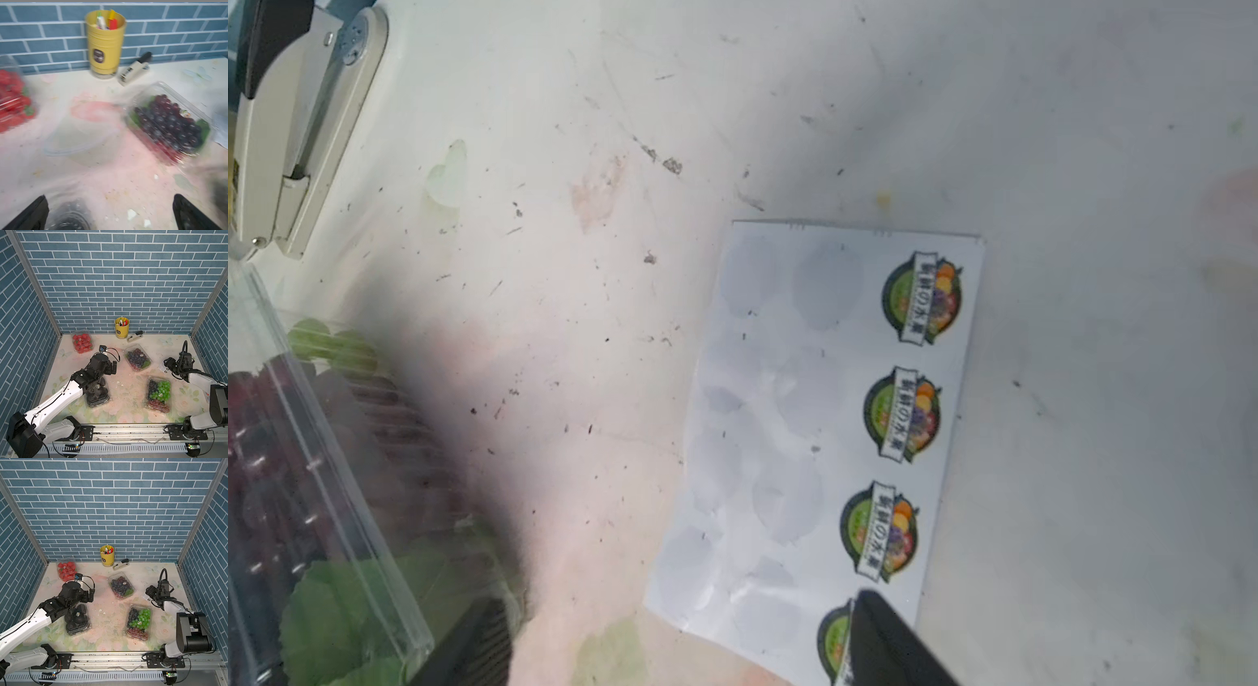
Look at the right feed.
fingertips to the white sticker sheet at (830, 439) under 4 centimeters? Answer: no
